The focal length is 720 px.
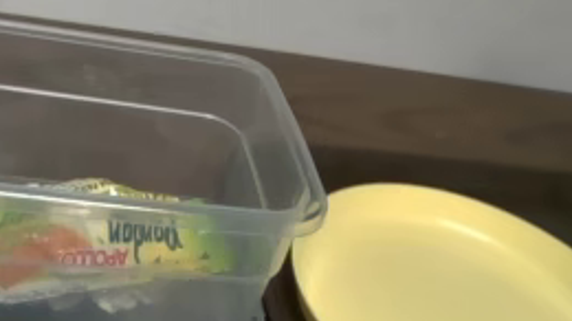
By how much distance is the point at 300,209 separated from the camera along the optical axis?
9.85 inches

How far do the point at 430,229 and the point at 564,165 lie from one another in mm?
192

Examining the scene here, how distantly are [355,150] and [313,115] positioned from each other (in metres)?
0.07

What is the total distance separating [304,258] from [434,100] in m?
0.30

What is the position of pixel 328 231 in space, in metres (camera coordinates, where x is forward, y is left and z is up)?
(0.404, -0.021, -0.039)

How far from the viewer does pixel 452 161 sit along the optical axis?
510 mm

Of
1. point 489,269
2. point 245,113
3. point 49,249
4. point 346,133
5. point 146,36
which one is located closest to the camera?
point 49,249

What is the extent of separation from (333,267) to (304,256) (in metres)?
0.02

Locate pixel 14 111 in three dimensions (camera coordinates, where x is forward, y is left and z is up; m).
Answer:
(0.332, 0.132, 0.024)

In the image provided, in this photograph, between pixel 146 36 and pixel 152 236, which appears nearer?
pixel 152 236

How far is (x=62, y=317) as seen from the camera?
25.4cm

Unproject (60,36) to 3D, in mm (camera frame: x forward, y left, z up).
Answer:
(317, 104, 57)

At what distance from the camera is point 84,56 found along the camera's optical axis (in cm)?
32.3

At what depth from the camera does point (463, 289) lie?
406mm

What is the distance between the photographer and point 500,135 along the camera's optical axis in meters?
0.60

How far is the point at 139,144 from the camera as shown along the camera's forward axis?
358 mm

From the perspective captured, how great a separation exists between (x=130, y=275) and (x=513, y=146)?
1.352 feet

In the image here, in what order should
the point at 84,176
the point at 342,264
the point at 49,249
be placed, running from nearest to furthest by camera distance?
the point at 49,249 < the point at 84,176 < the point at 342,264

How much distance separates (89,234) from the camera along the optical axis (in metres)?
0.23

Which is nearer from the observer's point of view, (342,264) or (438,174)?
(342,264)

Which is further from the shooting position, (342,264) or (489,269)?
(489,269)

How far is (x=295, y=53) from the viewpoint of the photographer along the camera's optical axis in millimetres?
634

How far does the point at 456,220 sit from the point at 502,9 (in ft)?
0.92
